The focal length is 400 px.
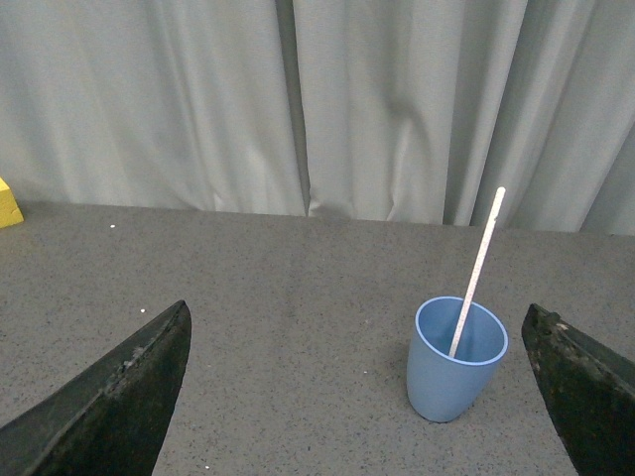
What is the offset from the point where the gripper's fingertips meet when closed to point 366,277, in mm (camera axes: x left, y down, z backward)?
(-60, 29, -463)

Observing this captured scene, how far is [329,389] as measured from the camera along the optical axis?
0.403m

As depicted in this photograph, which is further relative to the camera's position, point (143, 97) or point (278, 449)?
point (143, 97)

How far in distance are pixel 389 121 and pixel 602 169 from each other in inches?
14.20

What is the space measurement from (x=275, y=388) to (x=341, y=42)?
0.436m

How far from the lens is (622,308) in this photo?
547mm

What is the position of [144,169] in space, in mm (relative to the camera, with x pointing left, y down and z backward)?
(278, -120, -636)

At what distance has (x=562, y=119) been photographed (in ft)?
2.038

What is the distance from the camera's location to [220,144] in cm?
60.8

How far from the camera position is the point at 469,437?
0.372 metres

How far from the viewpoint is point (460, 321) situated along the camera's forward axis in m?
0.351

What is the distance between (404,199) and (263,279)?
0.912ft

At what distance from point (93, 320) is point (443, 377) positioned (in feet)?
1.279

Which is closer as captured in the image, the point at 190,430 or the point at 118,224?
the point at 190,430

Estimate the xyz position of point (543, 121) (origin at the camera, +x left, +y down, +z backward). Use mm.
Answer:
(-347, -188, -603)

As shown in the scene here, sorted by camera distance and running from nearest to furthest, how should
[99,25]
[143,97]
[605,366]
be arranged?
[605,366] → [99,25] → [143,97]

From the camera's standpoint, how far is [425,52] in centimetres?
52.8

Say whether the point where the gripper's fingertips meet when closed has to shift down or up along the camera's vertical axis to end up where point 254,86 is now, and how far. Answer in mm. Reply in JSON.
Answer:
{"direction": "up", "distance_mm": 242}

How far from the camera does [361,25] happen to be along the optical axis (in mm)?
526

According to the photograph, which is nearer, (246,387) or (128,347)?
(128,347)

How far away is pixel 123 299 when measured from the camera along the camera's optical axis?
0.492 meters

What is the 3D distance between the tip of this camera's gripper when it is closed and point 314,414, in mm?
315

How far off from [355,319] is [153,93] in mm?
430

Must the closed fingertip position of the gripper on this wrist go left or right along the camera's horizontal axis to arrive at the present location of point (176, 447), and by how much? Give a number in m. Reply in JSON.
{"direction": "left", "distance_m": 0.136}

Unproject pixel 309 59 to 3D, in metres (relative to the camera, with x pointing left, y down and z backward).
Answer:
(0.011, -0.246, -0.524)

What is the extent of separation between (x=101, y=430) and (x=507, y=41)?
2.049 feet

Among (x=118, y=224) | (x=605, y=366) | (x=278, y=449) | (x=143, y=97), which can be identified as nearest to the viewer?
(x=605, y=366)
